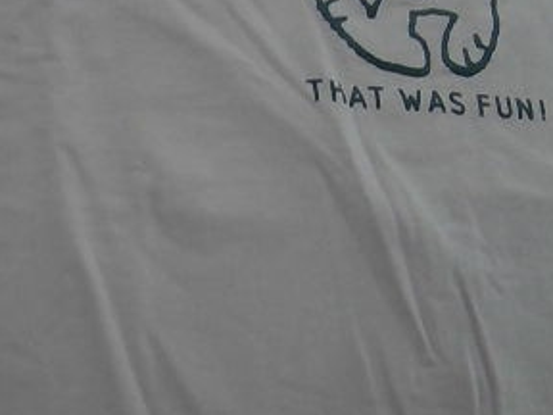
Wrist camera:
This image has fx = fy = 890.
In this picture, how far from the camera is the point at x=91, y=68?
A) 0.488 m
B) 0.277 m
B
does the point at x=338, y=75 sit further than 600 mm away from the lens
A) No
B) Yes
A
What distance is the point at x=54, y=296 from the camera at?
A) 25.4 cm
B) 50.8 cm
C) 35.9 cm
A
